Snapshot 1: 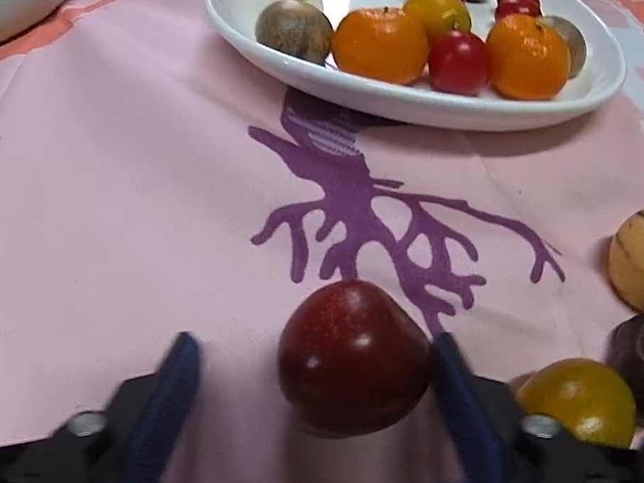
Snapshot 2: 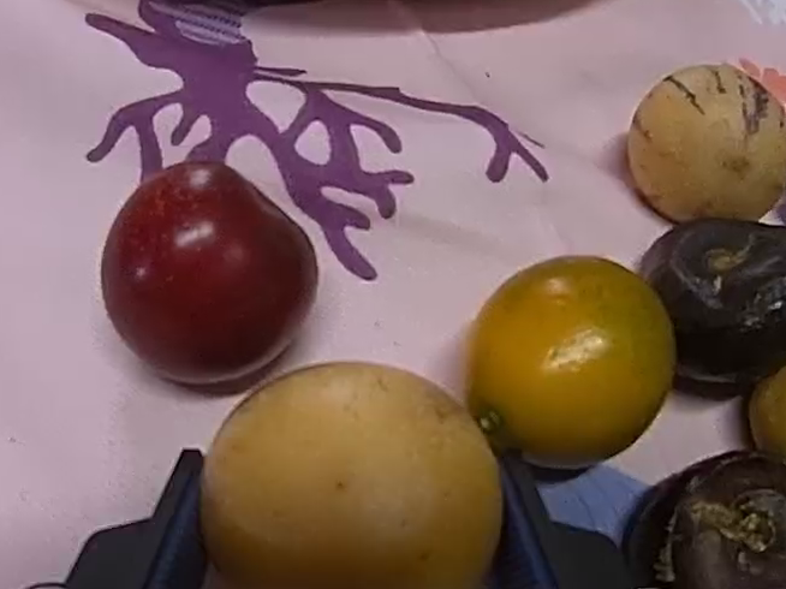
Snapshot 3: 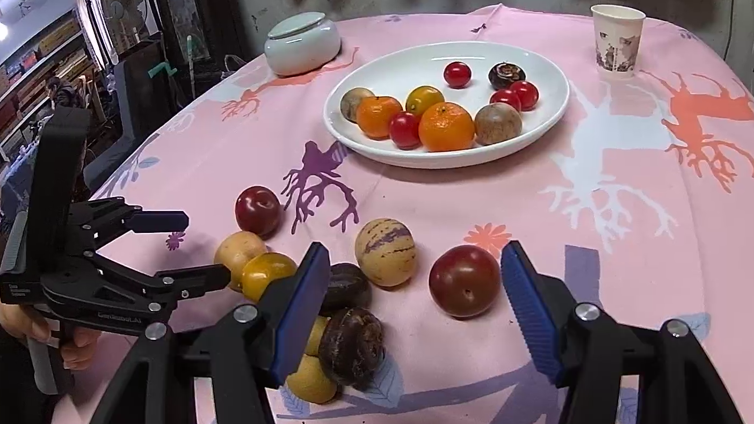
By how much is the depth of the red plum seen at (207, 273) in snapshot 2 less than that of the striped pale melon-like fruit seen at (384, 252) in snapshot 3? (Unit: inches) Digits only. 2.3
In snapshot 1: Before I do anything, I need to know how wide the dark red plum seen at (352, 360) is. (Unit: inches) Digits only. 1.5
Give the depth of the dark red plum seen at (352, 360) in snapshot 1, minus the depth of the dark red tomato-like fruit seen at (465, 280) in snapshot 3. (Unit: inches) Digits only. -2.6
